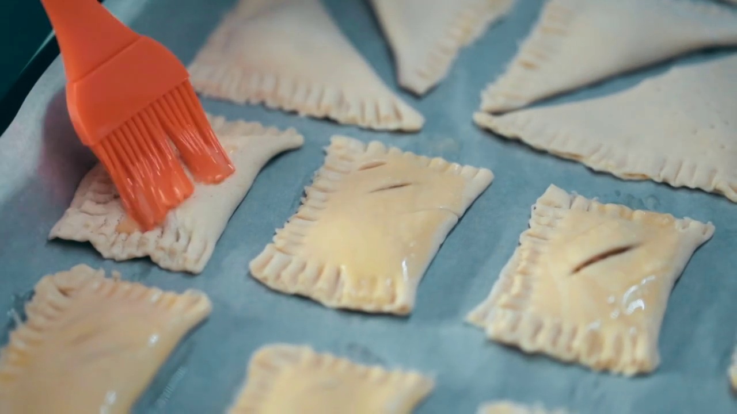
Measured in 3D, the distance from the brush head at pixel (x=146, y=129) to the point at (x=259, y=268) is 0.06m.
The brush head is at a depth of 0.36m.
The point at (x=634, y=205) lies at roughly 0.38m from the camera.
The point at (x=350, y=337) sits 0.34m from the camera.
A string stretched from the point at (x=350, y=337) to the point at (x=709, y=123) would measure 0.16m.
The picture puts the point at (x=709, y=123) at a depth of 0.39m.
